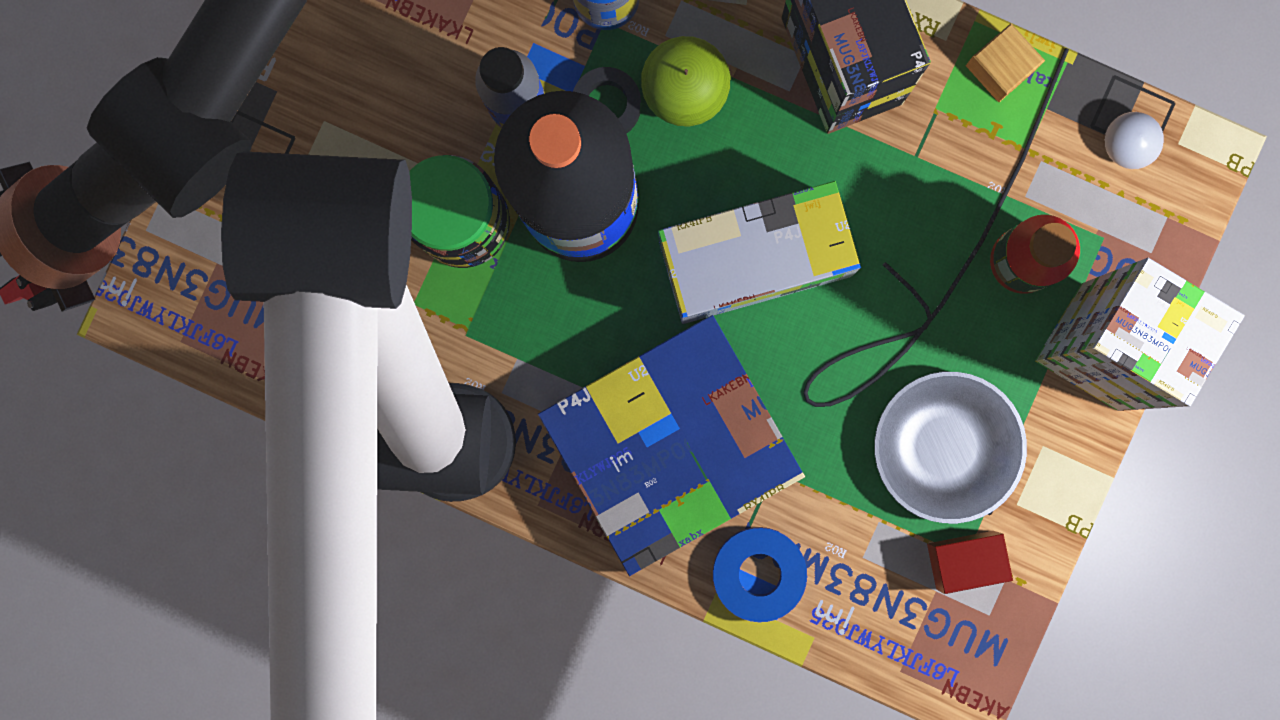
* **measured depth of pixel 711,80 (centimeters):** 137
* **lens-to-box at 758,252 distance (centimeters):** 135
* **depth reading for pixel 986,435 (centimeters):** 141
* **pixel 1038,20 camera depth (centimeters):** 205
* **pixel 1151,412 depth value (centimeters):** 203
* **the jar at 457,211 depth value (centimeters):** 131
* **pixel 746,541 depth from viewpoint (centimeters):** 139
